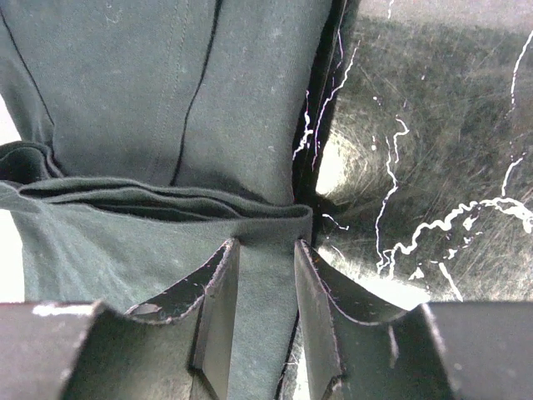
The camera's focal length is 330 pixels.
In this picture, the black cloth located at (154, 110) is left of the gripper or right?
Left
